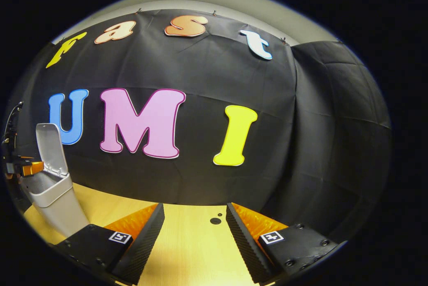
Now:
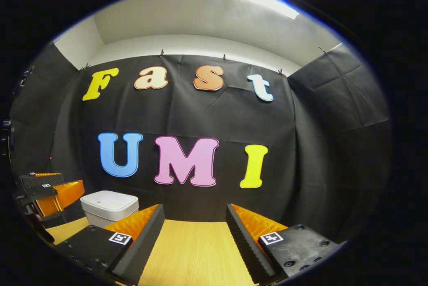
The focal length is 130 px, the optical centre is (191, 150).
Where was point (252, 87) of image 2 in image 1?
[245, 41]
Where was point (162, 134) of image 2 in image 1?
[110, 87]
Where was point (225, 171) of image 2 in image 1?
[193, 138]
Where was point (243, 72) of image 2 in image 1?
[235, 27]
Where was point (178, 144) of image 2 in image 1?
[128, 97]
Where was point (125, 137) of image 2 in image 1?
[71, 95]
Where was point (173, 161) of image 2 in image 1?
[121, 121]
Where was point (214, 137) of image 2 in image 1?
[180, 89]
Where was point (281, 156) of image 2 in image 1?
[273, 129]
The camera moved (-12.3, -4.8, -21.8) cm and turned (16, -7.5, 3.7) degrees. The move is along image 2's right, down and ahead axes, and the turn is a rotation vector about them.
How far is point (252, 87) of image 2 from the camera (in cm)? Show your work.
Same point in image 1: (245, 41)
Lens distortion: too large to triangulate
Estimated depth ~ 74.7 cm
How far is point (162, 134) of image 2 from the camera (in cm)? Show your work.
Same point in image 1: (110, 87)
Lens distortion: too large to triangulate
Estimated depth ~ 73.2 cm
